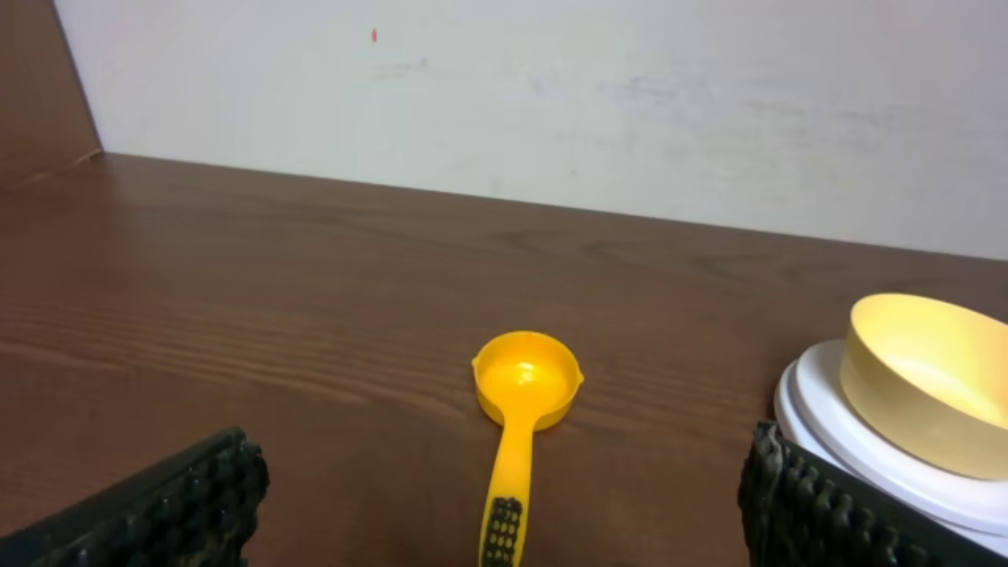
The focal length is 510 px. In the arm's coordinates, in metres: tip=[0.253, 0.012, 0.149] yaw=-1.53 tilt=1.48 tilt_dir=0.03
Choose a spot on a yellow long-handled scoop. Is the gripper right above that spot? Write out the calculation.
Yellow long-handled scoop: pixel (520, 396)
Going straight down, the gripper lands: below the image
Error right in the image ≈ 0.021 m
Error up in the image ≈ 0.171 m
Image right, in the arm's axes = (cos(yaw), sin(yaw)) = (cos(-1.53), sin(-1.53)) = (0.041, -0.999)
Image up, in the arm's axes = (-sin(yaw), cos(yaw)) = (0.999, 0.041)
Move = error right × image right + error up × image up = 0.021 × (0.041, -0.999) + 0.171 × (0.999, 0.041) = (0.172, -0.014) m
New position = tip + move = (0.253, 0.012) + (0.172, -0.014) = (0.425, -0.002) m
Distance to move = √(0.172² + (-0.014)²) = 0.173 m
Lined up (within 0.02 m)? 0.173 ≥ 0.02, so no
